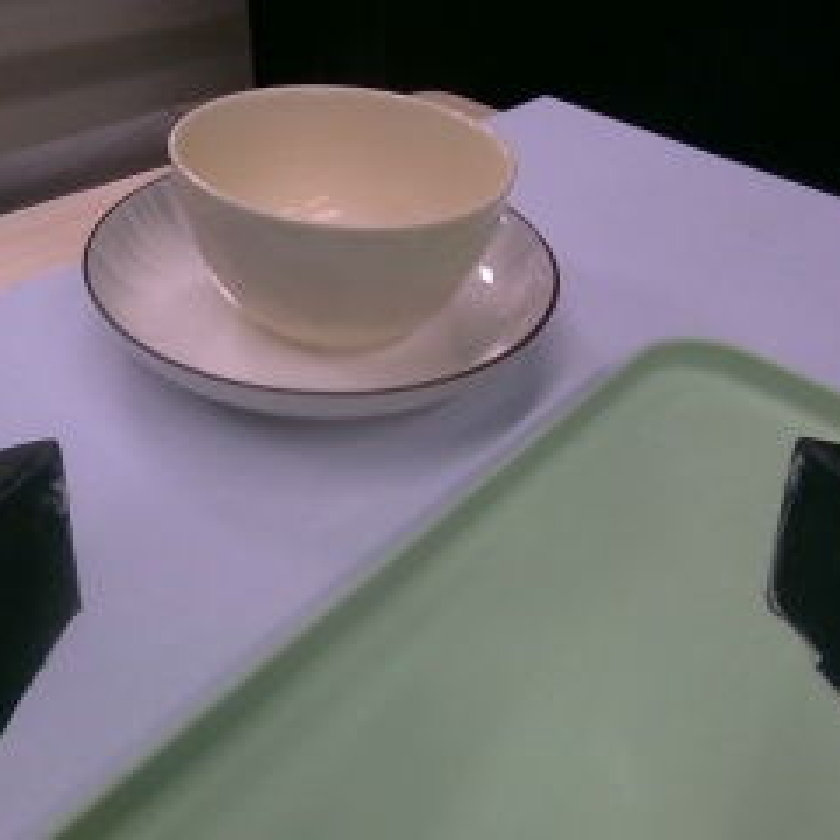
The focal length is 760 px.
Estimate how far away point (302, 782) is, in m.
0.17
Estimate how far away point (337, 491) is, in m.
0.24
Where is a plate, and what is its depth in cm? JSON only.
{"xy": [204, 348], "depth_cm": 28.6}
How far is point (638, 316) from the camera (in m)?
0.33
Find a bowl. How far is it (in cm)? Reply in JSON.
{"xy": [344, 183], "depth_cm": 32.4}
